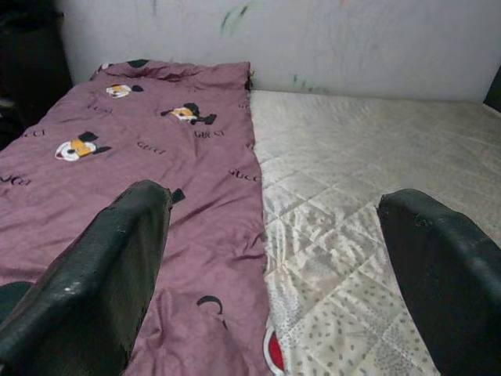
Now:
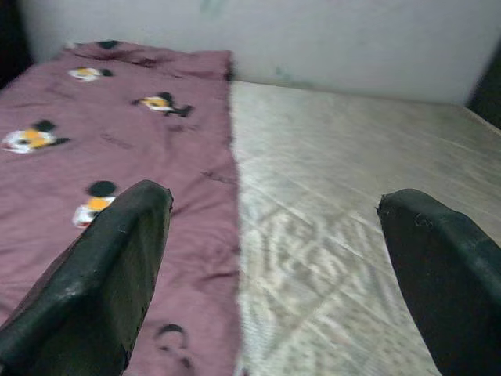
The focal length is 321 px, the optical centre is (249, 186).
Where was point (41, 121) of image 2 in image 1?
[85, 132]
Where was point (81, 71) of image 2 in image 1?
[115, 88]
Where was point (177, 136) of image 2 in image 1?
[204, 141]
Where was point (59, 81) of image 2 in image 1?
[97, 98]
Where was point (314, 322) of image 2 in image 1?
[335, 296]
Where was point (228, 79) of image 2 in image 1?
[248, 88]
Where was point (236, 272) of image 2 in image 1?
[263, 256]
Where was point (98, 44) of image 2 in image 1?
[129, 63]
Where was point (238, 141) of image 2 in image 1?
[260, 144]
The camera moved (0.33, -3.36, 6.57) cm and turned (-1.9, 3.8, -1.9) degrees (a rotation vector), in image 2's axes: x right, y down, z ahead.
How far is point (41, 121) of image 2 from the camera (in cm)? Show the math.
Match in image 1: (85, 132)
Lens distortion: small
With the camera's turn undone = (85, 132) rotated by (1.9, -3.8, 1.9) degrees = (58, 113)
Parallax in x = 58 − 41 = 17 px
Pixels from centre = 58 − 249 = -191 px
Depth = (focal length × move right − pixels from centre × move ahead) ÷ parallax = (321 × 0.33 − (-191) × 6.57) ÷ 17 = (105.93 − (-1254.87)) ÷ 17 = 1360.8 ÷ 17 = 80.0 cm
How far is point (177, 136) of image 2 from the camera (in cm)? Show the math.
Match in image 1: (204, 141)
Lens distortion: small
With the camera's turn undone = (204, 141) rotated by (1.9, -3.8, 1.9) degrees = (183, 128)
Parallax in y = 128 − 136 = -8 px, too small to triangulate
Estimated depth ≈ 83.4 cm
